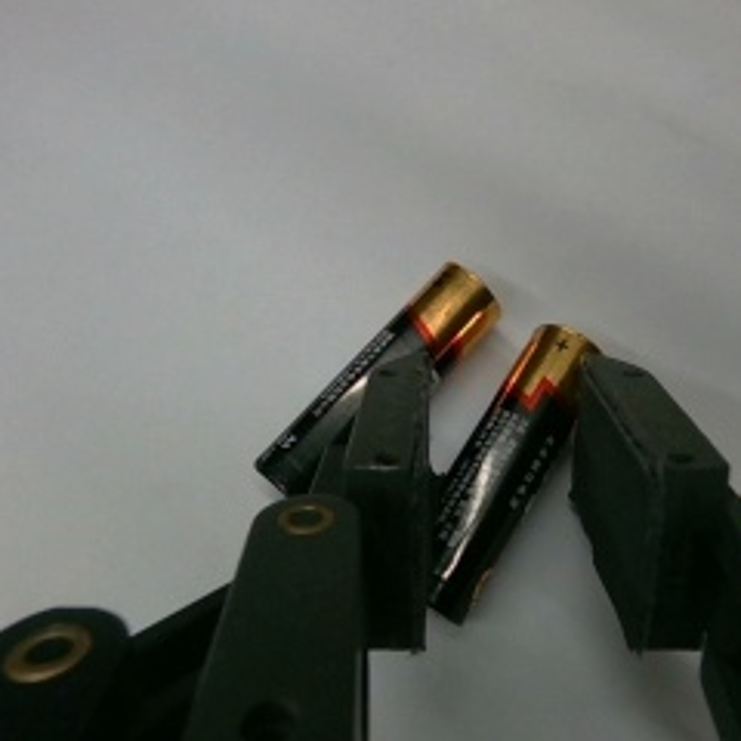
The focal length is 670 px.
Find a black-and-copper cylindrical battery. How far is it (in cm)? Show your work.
Pixel: (526, 424)
Edges: (432, 587), (575, 335)
Size in the image = √((575 − 432)² + (587 − 335)²) = 290 px
True size ≈ 4.8 cm
Distance from the camera = focal length × true size / size in the image = 670 × 4.8 / 290 = 11.1 cm
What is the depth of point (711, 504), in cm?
7.0
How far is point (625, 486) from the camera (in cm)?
7.7
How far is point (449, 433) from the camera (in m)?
0.119
